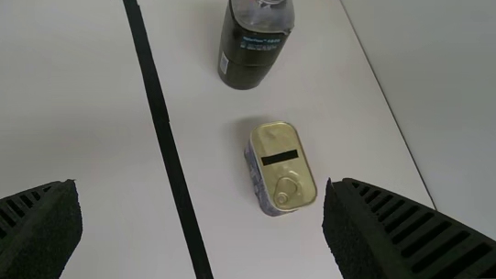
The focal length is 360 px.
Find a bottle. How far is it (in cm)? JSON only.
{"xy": [259, 22], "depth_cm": 35.4}
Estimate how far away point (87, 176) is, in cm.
40.1
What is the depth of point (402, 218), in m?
0.090
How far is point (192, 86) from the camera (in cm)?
45.9
